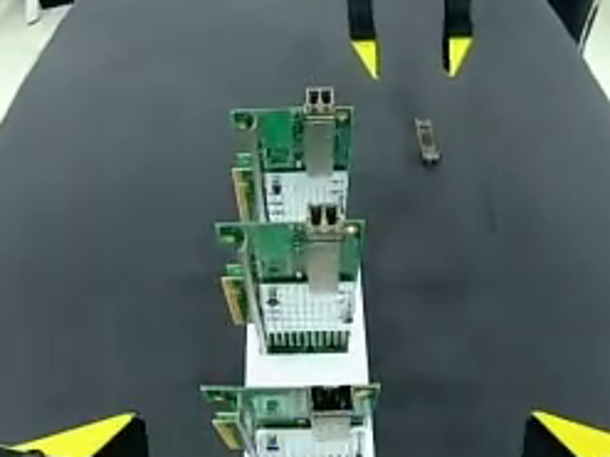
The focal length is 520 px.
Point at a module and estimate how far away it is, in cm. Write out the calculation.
Pixel: (292, 164)
Edge pixels: (240, 154), (349, 154)
Apparent size = 349 - 240 = 109 px
Real size ≈ 6.0 cm
Depth = focal length × real size / apparent size = 520 × 6.0 / 109 = 28.6 cm
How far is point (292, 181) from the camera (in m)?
0.302
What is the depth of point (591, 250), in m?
0.396
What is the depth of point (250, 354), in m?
0.338
